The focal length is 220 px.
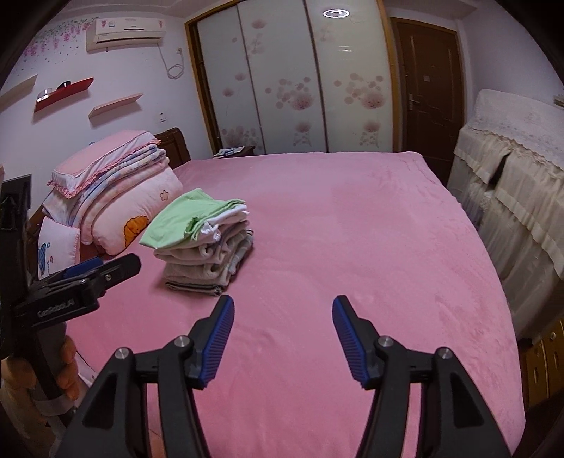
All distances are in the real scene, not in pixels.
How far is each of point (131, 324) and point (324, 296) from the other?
1.855 ft

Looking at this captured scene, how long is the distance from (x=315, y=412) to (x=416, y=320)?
287 millimetres

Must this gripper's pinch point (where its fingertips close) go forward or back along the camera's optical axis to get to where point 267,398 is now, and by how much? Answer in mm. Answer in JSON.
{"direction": "forward", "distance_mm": 200}

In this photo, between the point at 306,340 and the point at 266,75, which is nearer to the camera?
the point at 306,340

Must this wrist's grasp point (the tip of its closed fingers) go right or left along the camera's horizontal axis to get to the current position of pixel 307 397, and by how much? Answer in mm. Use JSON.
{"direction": "right", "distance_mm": 43}

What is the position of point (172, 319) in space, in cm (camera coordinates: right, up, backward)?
(-30.2, -20.9, -50.8)

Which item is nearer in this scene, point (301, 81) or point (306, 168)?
point (306, 168)

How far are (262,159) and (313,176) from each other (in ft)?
1.901

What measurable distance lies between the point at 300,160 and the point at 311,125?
822 mm

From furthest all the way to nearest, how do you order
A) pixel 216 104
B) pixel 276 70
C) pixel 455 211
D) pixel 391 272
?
1. pixel 216 104
2. pixel 276 70
3. pixel 455 211
4. pixel 391 272

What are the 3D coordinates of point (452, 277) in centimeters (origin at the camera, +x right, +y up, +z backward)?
(44.8, -9.2, -44.1)

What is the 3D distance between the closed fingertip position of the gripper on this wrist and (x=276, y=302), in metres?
0.399

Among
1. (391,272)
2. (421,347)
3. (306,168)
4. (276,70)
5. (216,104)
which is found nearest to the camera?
(421,347)

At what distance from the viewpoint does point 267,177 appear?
120.7 centimetres

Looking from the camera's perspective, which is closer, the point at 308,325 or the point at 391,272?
the point at 308,325

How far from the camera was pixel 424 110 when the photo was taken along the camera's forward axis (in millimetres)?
1799

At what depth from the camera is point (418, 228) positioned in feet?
2.032

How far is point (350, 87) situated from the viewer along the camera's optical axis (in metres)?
1.543

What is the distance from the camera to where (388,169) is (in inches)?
40.95

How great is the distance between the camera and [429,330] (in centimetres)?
36.1

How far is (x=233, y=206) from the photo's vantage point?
58.8cm

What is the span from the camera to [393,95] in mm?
1454

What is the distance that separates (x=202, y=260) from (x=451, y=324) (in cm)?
62.6

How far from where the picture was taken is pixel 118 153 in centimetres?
73.5

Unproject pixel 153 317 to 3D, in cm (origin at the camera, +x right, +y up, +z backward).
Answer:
(-37.7, -21.5, -51.7)

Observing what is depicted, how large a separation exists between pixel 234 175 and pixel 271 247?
32.61 inches

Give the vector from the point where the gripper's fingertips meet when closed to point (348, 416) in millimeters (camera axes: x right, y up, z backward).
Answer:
(113, -268, -145)
